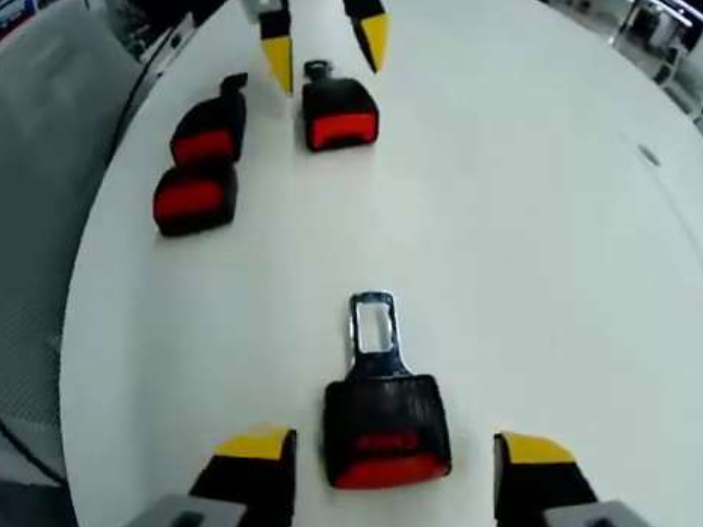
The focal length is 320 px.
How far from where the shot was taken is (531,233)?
0.188m

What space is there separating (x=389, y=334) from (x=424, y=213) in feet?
0.267

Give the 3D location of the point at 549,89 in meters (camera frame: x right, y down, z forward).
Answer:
(0.243, -0.232, 0.308)

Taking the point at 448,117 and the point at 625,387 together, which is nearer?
the point at 625,387

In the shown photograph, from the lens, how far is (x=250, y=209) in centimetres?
19.3

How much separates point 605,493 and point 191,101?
0.461 meters

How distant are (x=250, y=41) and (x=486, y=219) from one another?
15.55 inches

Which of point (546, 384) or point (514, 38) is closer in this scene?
point (546, 384)

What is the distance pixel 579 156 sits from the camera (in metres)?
0.239

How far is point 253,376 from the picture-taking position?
144mm

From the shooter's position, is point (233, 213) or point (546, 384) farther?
point (233, 213)

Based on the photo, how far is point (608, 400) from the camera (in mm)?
132

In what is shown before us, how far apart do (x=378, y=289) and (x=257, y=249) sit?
72 mm

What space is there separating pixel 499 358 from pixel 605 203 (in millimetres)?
188

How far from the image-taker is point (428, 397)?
11.6 cm

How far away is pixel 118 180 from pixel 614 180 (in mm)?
456

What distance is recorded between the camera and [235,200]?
0.189m

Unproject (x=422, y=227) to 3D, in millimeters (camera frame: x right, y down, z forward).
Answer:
(42, -22, 187)

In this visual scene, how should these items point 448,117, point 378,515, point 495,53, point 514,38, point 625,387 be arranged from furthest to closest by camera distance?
point 514,38, point 495,53, point 448,117, point 625,387, point 378,515

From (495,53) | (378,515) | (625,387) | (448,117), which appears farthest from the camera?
(495,53)

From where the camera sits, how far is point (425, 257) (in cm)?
17.7

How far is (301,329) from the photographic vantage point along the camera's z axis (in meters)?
0.156

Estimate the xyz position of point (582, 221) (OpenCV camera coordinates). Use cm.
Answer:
(17.4, -3.7, 19.7)
